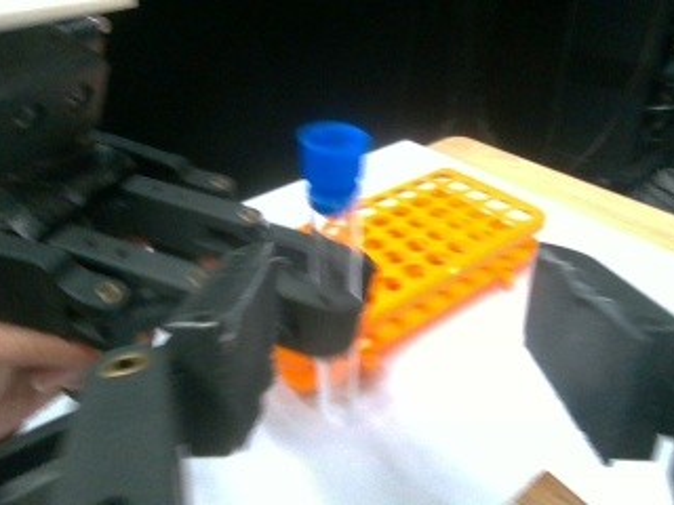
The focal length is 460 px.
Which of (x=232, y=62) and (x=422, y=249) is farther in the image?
(x=232, y=62)

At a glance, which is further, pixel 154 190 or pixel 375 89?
pixel 375 89

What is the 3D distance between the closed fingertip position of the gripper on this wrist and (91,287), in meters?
0.080

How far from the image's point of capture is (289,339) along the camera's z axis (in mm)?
137

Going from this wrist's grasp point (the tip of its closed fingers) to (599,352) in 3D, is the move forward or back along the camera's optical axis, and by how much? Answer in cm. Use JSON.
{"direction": "back", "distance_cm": 3.8}

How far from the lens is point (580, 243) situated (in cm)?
39.9

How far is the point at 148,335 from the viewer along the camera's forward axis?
0.129 meters

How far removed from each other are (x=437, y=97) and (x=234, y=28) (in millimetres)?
818

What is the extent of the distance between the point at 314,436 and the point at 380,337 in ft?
0.246

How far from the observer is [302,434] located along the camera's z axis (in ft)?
0.919

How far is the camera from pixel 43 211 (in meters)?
0.139

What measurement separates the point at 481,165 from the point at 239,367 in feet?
1.820

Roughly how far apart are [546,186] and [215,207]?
1.499ft

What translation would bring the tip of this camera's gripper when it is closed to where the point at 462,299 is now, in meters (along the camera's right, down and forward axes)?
(0.080, 0.029, 0.226)

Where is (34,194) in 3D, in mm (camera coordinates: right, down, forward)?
(-93, -18, 144)

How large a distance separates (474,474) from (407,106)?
1457mm

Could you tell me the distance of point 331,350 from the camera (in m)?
0.136

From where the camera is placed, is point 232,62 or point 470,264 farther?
point 232,62

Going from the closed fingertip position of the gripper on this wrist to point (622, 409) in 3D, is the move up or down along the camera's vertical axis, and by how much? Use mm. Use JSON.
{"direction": "down", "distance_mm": 18}

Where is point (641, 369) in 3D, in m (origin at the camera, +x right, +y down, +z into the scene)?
(0.046, 0.017, 0.066)

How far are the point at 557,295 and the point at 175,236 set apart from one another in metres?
0.131

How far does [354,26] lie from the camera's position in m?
1.275

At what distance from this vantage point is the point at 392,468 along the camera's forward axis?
0.256 metres

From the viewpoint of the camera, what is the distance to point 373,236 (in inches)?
14.09

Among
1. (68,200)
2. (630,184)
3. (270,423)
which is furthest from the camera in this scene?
(630,184)

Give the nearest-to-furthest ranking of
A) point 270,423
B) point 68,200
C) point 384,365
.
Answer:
point 68,200
point 270,423
point 384,365

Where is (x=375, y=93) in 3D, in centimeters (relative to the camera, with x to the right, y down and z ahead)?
(12.4, -49.8, 142.7)
